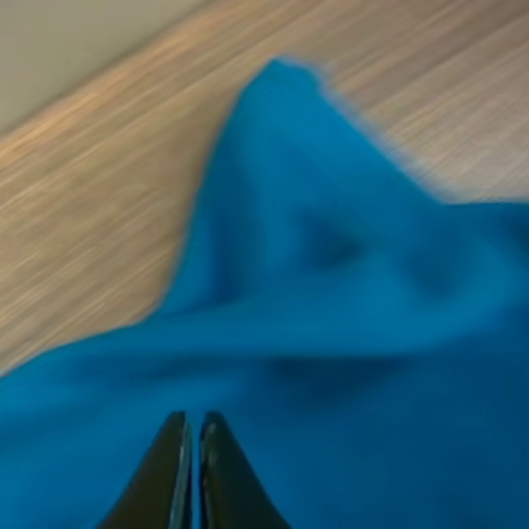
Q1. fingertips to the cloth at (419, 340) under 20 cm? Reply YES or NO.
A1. YES

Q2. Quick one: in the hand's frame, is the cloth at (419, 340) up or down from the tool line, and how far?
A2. down 2.2 cm

